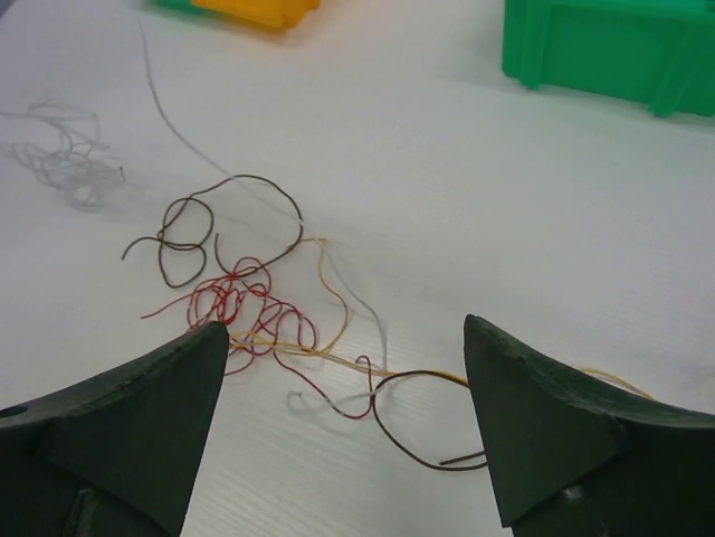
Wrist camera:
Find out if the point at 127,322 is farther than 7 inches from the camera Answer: yes
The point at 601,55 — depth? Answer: approx. 11.3 inches
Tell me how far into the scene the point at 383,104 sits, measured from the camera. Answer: approx. 14.4 inches
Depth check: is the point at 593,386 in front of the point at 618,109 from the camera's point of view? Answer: yes
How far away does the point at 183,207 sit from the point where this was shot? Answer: approx. 14.7 inches
